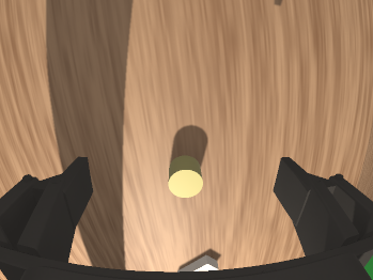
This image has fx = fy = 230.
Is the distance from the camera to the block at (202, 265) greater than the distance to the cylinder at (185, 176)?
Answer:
Yes
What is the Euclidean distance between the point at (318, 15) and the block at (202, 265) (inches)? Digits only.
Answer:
12.0
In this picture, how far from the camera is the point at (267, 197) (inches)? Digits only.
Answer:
9.5
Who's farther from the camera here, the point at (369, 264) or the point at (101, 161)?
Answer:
point at (369, 264)
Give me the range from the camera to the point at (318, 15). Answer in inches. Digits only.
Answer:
6.5
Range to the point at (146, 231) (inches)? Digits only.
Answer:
10.0
